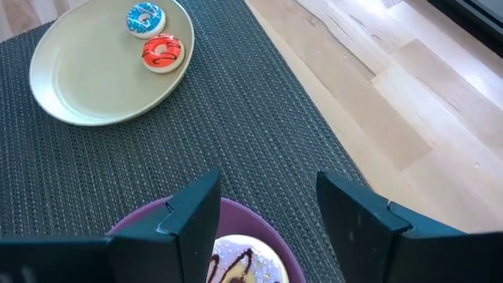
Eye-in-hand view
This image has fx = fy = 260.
> If I nudge the red donut at 163,52 horizontally to decrease its separation from the gripper, does it move right or left?
Right.
> Suppose a sheet of paper hides the photo's right half. Would most of the blue donut at 145,18 be hidden?
No.
> Splitting the image down the middle, would the right piece hold less or more of the red donut at 163,52 than the left piece?
Less.
